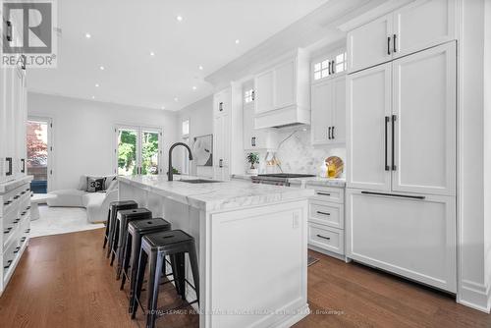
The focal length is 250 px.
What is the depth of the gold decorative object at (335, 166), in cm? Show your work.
Edges: (334, 155), (334, 178)
Actual span ≈ 30.8 cm
Span in pixels = 178 - 155 = 23 px
Depth = focal length × actual span / span in pixels = 250 × 30.8 / 23 = 334.8 cm
